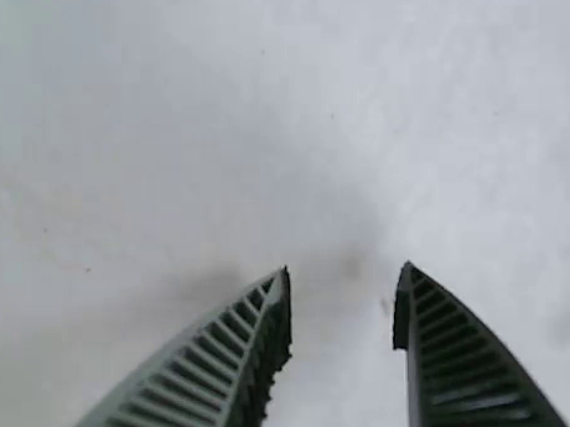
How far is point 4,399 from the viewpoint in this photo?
0.141 meters

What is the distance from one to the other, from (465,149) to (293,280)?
5.3cm

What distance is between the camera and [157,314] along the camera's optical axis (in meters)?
0.139

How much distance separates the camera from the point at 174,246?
138mm

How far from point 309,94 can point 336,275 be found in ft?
0.147

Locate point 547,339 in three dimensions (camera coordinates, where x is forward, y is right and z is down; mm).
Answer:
(135, 64, 31)

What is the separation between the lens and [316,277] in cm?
13.7

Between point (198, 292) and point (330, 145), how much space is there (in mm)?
48

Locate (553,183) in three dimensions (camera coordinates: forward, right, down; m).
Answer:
(0.134, 0.066, -0.007)

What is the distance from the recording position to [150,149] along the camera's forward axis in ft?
0.452

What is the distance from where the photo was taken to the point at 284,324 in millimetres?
121

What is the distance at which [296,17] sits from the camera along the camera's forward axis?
135mm

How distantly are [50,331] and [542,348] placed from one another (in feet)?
0.391

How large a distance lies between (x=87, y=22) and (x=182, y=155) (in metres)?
0.040

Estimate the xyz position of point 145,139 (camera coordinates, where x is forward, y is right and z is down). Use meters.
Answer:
(0.138, -0.034, -0.018)

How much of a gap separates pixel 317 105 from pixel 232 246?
40mm

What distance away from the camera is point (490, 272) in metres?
0.135

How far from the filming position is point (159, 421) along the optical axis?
8.8 centimetres
